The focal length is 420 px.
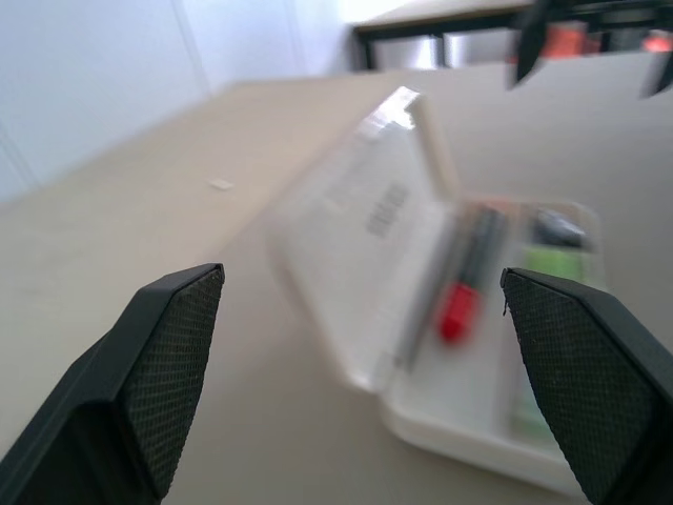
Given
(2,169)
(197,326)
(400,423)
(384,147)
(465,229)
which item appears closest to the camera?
(197,326)

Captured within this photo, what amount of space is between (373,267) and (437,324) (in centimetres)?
5.0

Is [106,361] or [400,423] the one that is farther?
[400,423]

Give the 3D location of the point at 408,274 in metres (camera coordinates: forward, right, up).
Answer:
(0.237, 0.041, -0.011)

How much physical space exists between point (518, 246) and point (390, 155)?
10.5cm

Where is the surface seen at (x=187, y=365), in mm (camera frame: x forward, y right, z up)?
(77, -28, -21)

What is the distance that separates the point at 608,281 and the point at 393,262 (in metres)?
0.12

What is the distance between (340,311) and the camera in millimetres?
170

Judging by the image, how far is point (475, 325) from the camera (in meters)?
0.22

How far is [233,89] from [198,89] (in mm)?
83

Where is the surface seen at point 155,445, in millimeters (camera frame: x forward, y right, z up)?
(64, -28, -30)

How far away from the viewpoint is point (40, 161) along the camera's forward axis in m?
0.56

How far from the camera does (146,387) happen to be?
6.2 centimetres

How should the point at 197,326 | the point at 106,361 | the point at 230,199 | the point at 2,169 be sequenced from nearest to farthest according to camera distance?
the point at 106,361 < the point at 197,326 < the point at 230,199 < the point at 2,169

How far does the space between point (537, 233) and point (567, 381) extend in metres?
0.22

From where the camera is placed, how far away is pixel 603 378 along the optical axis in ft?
0.22

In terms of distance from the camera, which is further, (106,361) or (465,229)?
(465,229)

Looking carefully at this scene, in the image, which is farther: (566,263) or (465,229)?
(465,229)

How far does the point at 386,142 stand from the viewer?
22.6cm

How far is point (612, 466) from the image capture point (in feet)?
0.21

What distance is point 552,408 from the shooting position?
7.9 centimetres

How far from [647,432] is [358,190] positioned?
15.1 cm

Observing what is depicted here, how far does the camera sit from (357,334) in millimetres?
179
